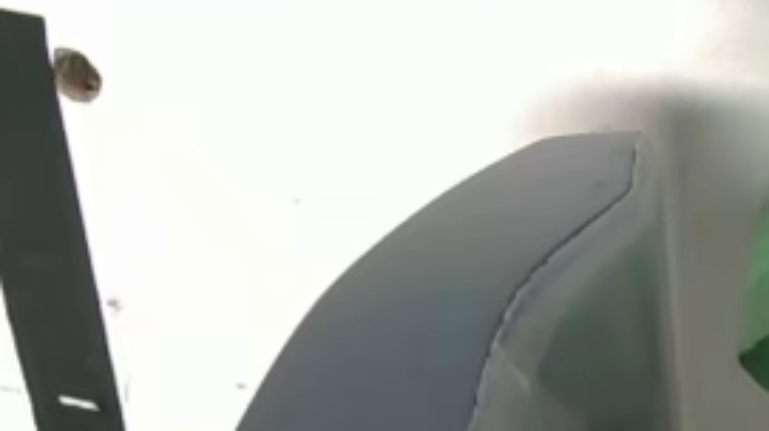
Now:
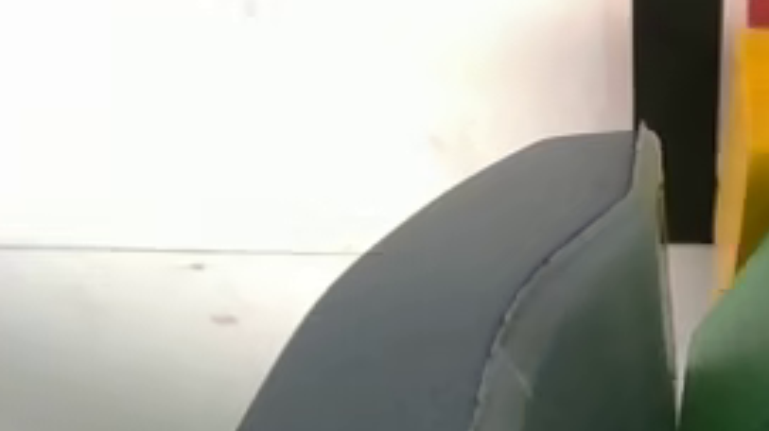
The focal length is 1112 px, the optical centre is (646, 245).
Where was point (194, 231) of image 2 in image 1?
out of view
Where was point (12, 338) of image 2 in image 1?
out of view
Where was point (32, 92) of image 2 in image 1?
out of view
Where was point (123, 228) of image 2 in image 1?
out of view
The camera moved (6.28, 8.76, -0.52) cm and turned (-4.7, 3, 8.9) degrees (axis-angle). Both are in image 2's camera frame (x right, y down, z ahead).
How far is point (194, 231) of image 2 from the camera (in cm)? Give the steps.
Same point in image 1: out of view, so can't triangulate
Depth by eye ≈ 25.5 cm
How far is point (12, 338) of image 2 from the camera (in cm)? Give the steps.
Same point in image 1: out of view, so can't triangulate
Depth by eye ≈ 27.6 cm
